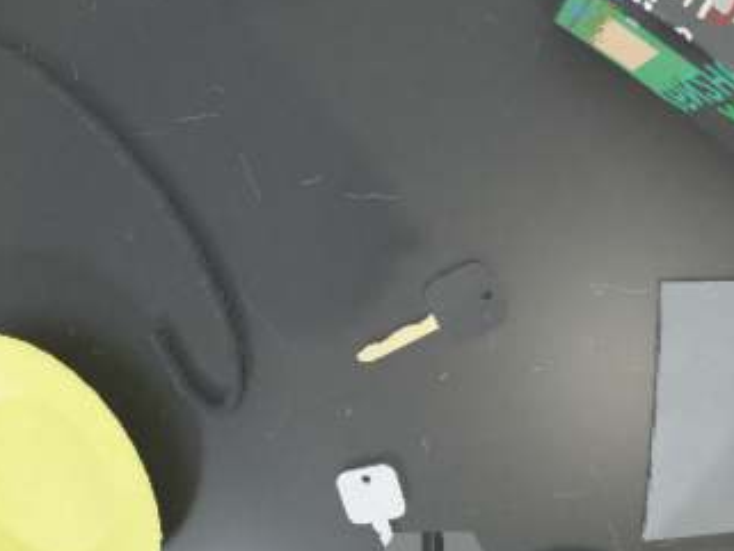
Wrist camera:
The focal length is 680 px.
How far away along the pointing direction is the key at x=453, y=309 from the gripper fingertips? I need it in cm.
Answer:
Approximately 11.6 cm.
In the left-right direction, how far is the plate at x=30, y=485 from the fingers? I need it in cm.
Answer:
Left: 18.5 cm.
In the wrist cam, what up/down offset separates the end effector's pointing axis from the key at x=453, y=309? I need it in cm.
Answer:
Up: 3.2 cm.
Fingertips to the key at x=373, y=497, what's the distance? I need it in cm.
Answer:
Approximately 12.8 cm.
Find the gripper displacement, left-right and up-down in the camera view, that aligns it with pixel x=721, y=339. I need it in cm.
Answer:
Right: 11.3 cm, up: 2.0 cm.
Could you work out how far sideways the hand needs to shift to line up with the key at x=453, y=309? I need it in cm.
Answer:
Right: 0.9 cm.
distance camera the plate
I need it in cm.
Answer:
Approximately 26.5 cm.
